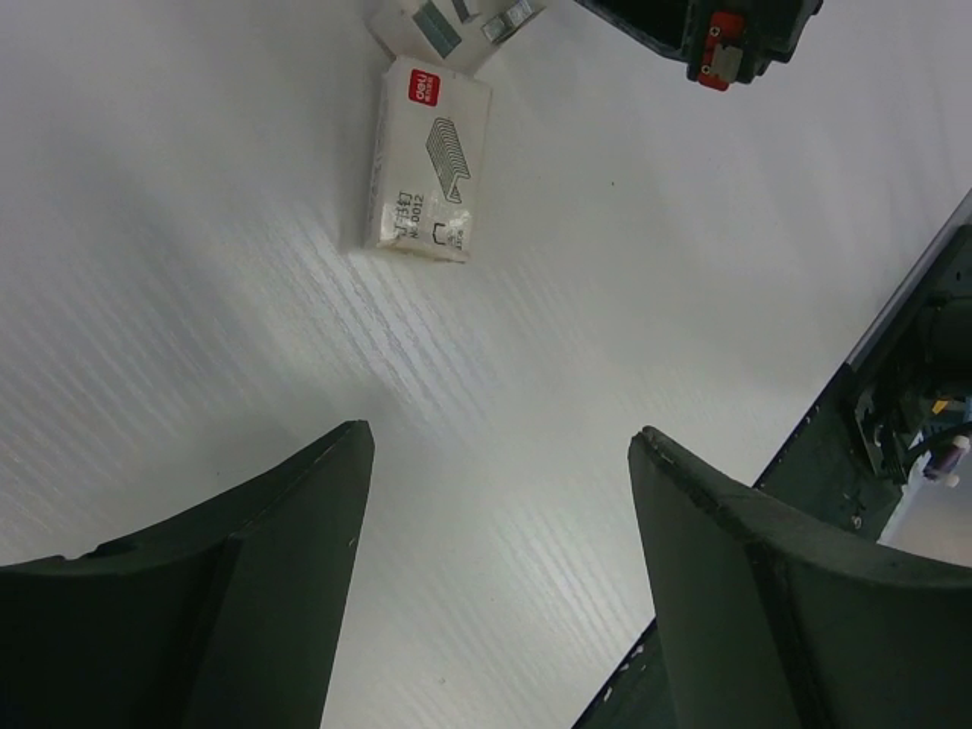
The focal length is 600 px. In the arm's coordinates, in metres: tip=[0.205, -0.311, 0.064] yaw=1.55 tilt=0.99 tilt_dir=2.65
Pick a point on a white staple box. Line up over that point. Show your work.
White staple box: at (429, 160)
Spot straight below the gripper: (413, 421)
Error right in the image ≈ -0.003 m
Error up in the image ≈ 0.078 m
Image right, in the arm's axes = (cos(yaw), sin(yaw)) = (cos(1.55), sin(1.55)) = (0.021, 1.000)
Image up, in the arm's axes = (-sin(yaw), cos(yaw)) = (-1.000, 0.021)
Move = error right · image right + error up · image up = -0.003 · (0.021, 1.000) + 0.078 · (-1.000, 0.021) = (-0.078, -0.001) m
Target = tip + move = (0.205, -0.311) + (-0.078, -0.001) = (0.127, -0.312) m
Distance to move = √((-0.078)² + (-0.001)²) = 0.078 m
Lined up before moving (within 0.02 m)? 0.078 ≥ 0.02, so no
